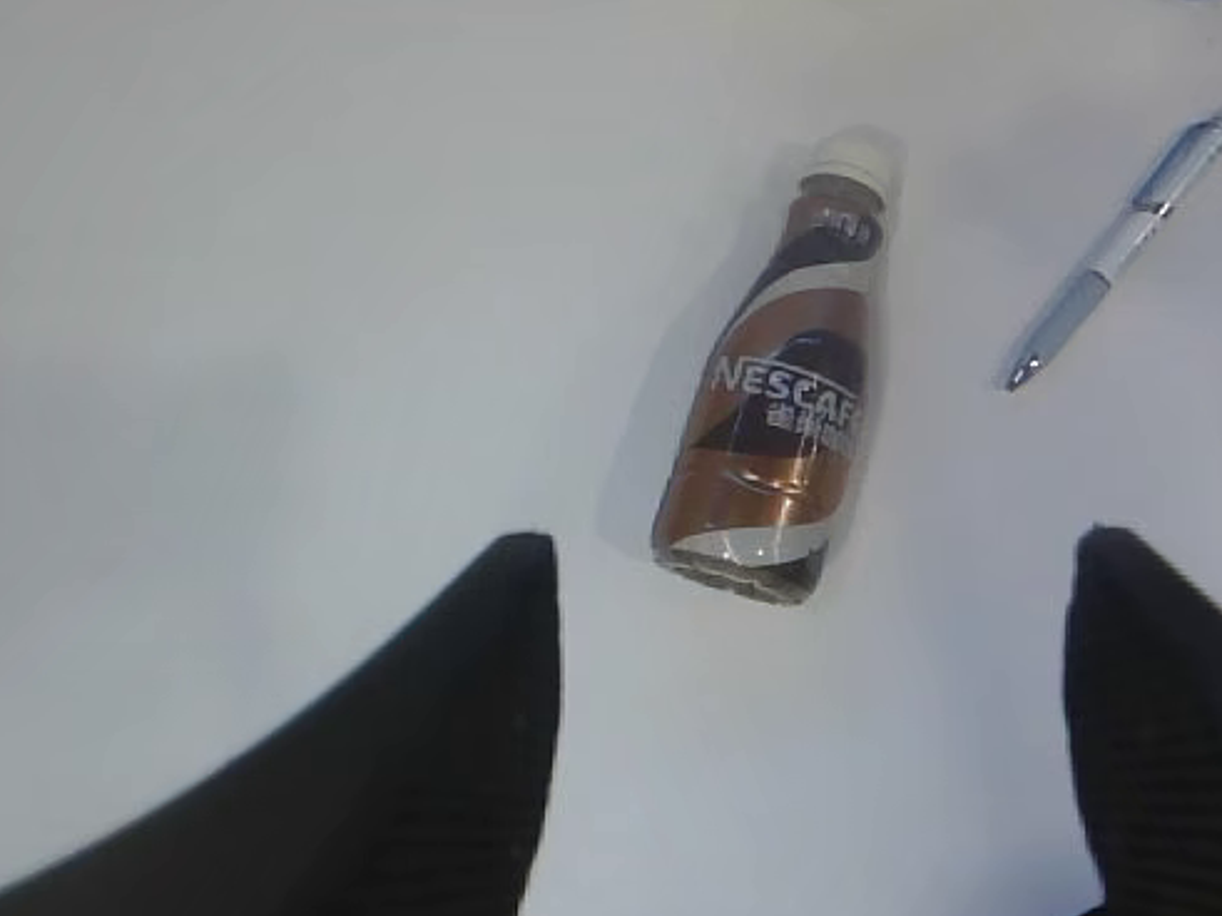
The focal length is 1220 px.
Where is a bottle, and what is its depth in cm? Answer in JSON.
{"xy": [757, 496], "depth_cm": 38.4}
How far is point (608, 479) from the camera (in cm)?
44.4
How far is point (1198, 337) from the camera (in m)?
0.461
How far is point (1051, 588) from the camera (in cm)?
43.6
